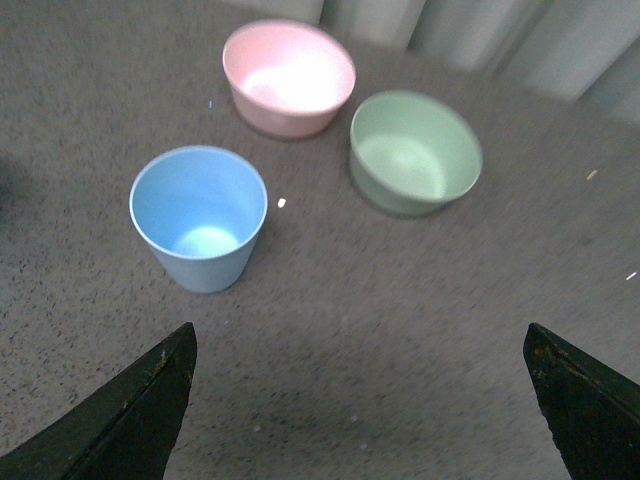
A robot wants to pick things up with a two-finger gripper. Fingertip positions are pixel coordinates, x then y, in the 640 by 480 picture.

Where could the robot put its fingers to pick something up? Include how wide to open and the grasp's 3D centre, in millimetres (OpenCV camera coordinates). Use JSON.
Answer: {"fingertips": [[207, 93], [249, 91]], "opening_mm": 38, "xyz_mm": [-84, -141, 366]}

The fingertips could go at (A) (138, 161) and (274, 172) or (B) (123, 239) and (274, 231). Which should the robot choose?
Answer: B

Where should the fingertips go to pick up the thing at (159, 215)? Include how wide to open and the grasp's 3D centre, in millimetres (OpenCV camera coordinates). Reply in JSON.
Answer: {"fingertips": [[131, 247], [270, 236]], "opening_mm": 90, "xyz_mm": [-78, -2, 266]}

